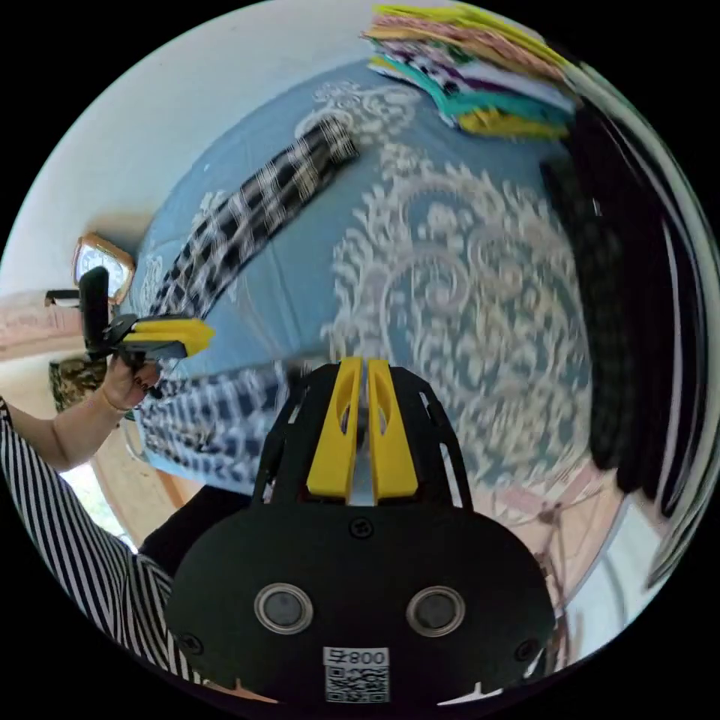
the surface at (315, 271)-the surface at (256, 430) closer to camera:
surface at (315, 271)
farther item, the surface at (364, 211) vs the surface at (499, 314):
surface at (364, 211)
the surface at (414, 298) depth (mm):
207
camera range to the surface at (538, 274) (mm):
159
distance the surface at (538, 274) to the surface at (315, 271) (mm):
254
